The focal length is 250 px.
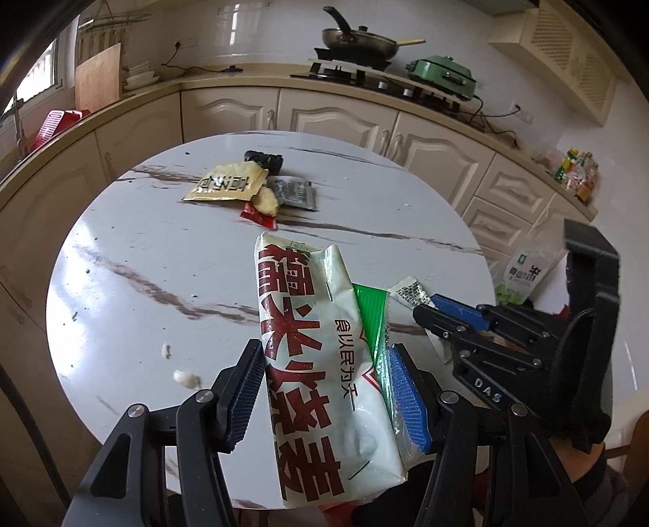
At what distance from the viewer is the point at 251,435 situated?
163 mm

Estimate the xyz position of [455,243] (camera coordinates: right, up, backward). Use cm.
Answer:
(18.5, 5.3, -34.5)

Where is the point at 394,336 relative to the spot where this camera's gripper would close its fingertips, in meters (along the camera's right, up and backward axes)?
(0.062, -0.021, -0.106)

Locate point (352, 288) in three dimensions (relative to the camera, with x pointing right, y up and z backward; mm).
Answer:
(12, -5, -141)

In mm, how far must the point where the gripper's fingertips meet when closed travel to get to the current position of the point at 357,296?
31

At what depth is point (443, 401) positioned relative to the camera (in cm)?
7.0

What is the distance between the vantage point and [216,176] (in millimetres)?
347

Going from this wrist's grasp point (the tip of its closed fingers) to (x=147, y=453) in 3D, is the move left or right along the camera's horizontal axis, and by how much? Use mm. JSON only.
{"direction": "left", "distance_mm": 53}

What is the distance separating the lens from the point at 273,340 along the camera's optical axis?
0.11 m

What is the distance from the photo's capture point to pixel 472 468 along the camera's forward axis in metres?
0.04

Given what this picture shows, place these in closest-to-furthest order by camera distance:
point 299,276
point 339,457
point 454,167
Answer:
point 339,457, point 299,276, point 454,167

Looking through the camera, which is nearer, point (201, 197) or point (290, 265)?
point (290, 265)

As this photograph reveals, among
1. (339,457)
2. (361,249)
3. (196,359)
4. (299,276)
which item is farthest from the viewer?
(361,249)

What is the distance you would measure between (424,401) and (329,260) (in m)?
0.10

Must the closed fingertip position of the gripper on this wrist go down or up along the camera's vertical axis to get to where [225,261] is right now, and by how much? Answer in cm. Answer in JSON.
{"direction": "up", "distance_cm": 5.4}

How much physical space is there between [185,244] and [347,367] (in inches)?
10.08

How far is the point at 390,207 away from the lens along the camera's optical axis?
0.38m

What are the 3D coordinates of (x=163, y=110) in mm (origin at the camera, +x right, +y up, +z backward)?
(-490, 493, -496)

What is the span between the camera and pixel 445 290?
0.922ft

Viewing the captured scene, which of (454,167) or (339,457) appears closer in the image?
(339,457)

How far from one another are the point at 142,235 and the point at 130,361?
181 millimetres

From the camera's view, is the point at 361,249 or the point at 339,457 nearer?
the point at 339,457

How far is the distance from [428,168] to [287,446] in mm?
1092

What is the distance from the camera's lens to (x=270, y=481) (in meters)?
0.14

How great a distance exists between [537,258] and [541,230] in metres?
0.15

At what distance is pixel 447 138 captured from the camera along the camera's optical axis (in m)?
0.82

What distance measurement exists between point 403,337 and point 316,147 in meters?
0.44
